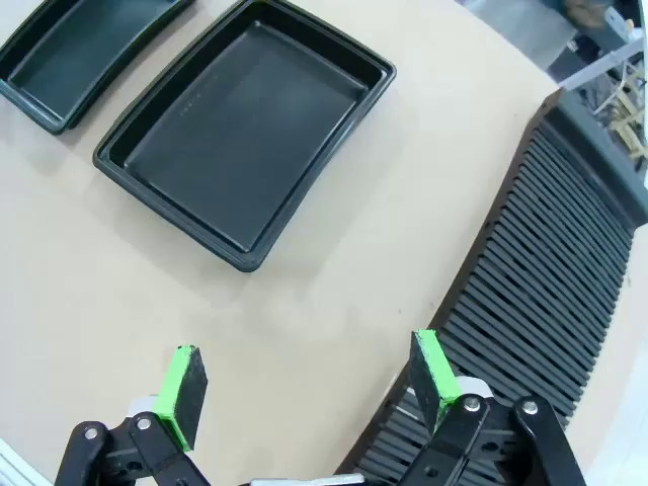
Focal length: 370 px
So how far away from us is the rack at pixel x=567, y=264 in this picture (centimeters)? 28 cm
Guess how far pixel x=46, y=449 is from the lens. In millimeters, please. 196 mm
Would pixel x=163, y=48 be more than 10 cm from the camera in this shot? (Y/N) Y
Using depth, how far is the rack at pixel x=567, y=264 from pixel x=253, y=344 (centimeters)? 27 cm
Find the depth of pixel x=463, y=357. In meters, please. 0.25 m
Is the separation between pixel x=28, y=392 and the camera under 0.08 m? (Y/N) N
